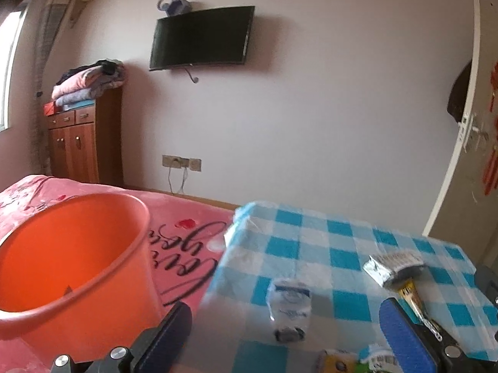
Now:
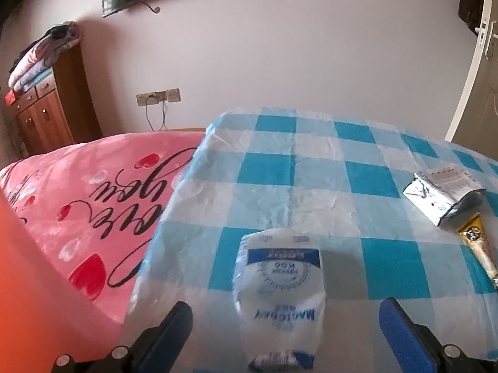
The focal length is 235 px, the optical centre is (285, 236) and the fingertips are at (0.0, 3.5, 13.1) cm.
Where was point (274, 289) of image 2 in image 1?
[287, 303]
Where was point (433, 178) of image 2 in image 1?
[383, 258]
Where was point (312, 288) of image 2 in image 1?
[306, 304]
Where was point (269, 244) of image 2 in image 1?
[286, 284]
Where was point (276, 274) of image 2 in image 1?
[288, 296]
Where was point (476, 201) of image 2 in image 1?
[414, 272]
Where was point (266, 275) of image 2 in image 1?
[284, 296]
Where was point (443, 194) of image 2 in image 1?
[386, 268]
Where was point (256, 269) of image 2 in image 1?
[279, 293]
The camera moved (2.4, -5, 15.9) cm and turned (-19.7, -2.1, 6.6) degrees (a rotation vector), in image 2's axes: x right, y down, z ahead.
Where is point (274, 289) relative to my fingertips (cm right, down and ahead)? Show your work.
Same point in image 1: (287, 303)
Lens distortion: small
Without the rotation = (287, 303) rotated by (19.7, 2.1, -6.6) degrees = (298, 220)
Disparity in y = 220 - 289 = -69 px
Pixels from centre = 220 - 236 = -16 px
Depth = (focal length · move down - pixels from centre · move ahead) / disparity = (235 · (-5) - (-16) · 15.9) / (-69) = (-1175 - (-254.4)) / (-69) = -920.6 / (-69) = 13.3 cm
Right of the camera = (x - centre x) · depth / focal length = (274 - 285) · 13.3 / 235 = -0.6 cm
Down from the camera = (y - centre y) · depth / focal length = (289 - 236) · 13.3 / 235 = 3.0 cm
From the fingertips = (right, down, depth) - fingertips = (-0.6, 3.0, 13.3) - (0.0, 3.5, 13.1) = (-0.6, -0.5, 0.2) cm
Would closing now pinch that exact spot? yes
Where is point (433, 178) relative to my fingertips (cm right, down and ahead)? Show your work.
Same point in image 1: (383, 258)
Lens distortion: too large to triangulate
Depth ≈ 20.5 cm
Right of the camera ≈ 15.6 cm
Down from the camera ≈ -6.2 cm
From the fingertips = (right, down, depth) - fingertips = (15.6, -6.2, 20.5) - (0.0, 3.5, 13.1) = (15.6, -9.7, 7.4) cm
Would closing now pinch that exact spot? no
